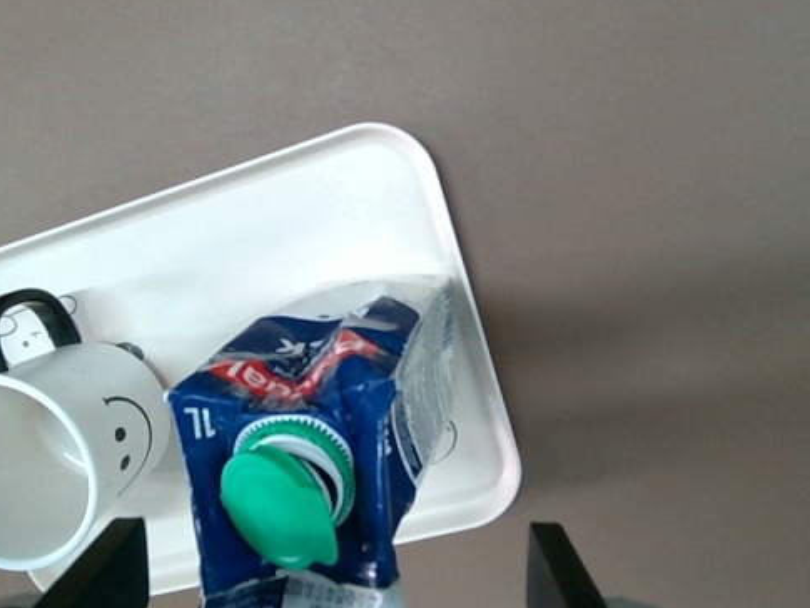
Operator: In a horizontally flipped copy of this photo, which side of the cup would the green cap at (273,500) be on: left or right?
Robot: Left.
Operator: If the green cap at (273,500) and the cup swapped places, on which side of the green cap at (273,500) would the cup then be in the image, left or right?
Robot: Right.
Operator: If a torch held at the camera lights two identical objects, which ends up lit more strongly, the green cap at (273,500) or the cup?
Robot: The green cap.
